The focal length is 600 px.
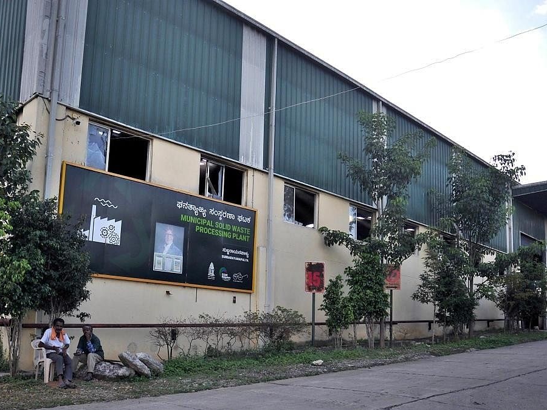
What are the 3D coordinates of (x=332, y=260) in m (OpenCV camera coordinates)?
(2.09, 1.97, 21.22)

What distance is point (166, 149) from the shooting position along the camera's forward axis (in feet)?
51.9

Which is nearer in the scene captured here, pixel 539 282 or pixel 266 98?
pixel 266 98

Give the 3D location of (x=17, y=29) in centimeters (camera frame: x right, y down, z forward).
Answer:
(-619, -425, 1466)

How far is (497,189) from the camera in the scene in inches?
974

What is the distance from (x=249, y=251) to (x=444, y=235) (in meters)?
13.4

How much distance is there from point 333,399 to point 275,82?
12.2m

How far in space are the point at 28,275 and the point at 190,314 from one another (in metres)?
5.77

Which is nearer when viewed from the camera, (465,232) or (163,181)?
(163,181)

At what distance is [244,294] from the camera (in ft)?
57.5

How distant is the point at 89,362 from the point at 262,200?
8.23 m

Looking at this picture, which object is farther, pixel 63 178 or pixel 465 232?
pixel 465 232

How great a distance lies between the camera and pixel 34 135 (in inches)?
516

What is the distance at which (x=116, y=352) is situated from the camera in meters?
14.1

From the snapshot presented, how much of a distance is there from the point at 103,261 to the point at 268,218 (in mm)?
6068

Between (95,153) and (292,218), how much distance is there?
24.3ft

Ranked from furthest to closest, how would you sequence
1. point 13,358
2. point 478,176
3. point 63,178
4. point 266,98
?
1. point 478,176
2. point 266,98
3. point 63,178
4. point 13,358

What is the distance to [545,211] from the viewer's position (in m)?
40.4

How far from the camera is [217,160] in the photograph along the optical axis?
17348mm

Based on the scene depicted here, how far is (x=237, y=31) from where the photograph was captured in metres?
18.3

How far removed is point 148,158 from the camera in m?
15.5

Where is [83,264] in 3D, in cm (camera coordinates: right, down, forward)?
(-367, 115, 1166)

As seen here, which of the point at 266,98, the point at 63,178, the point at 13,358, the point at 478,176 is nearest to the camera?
the point at 13,358
